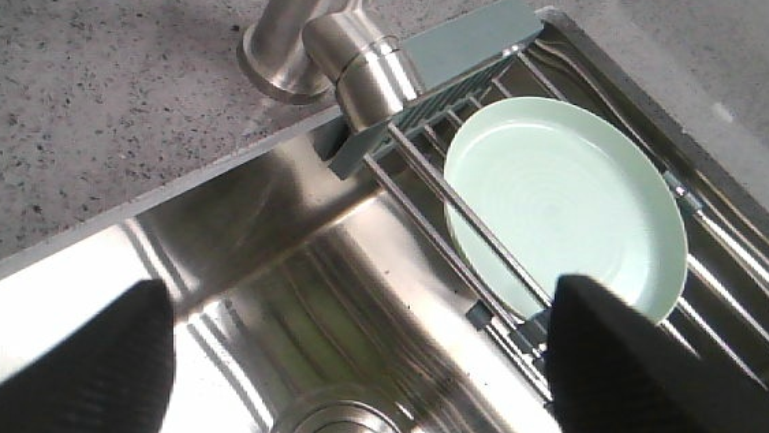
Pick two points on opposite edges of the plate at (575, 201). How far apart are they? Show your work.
Physical span: about 18.2 cm
Edges: (490, 106), (671, 309)
Span in pixels = sqrt((671 - 490)^2 + (309 - 106)^2) = 272 px
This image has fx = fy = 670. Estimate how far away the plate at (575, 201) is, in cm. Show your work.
Depth = focal length * physical span / span in pixels = 670 * 18.2 / 272 = 44.8 cm
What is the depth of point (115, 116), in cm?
29.8
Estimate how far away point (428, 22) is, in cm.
45.7
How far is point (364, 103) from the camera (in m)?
0.308
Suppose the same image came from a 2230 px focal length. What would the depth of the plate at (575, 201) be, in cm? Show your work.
Depth = focal length * physical span / span in pixels = 2230 * 18.2 / 272 = 149.2 cm
